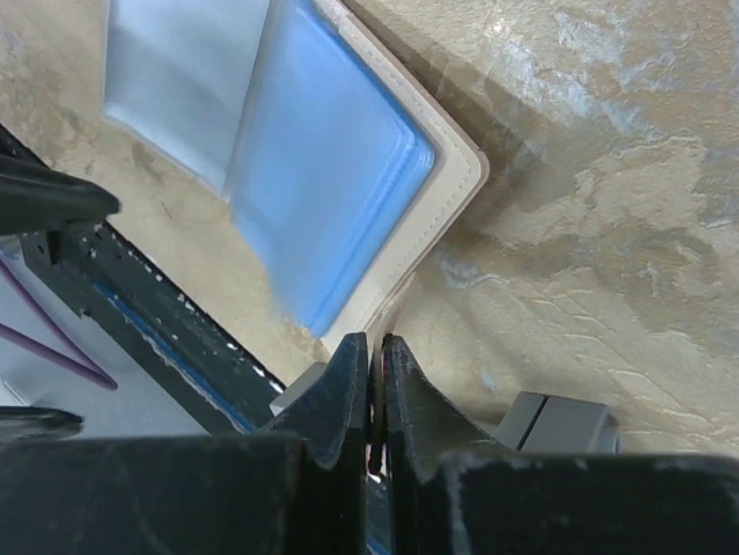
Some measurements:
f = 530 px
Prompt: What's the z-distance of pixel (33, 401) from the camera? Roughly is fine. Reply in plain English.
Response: Pixel (33, 401) appears at a camera distance of 69 cm.

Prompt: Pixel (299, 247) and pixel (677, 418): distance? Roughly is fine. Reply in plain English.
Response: Taking depth into account, pixel (299, 247) and pixel (677, 418) are 13 cm apart.

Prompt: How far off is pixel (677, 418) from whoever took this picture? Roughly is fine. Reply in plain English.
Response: Pixel (677, 418) lies at roughly 15 cm from the camera.

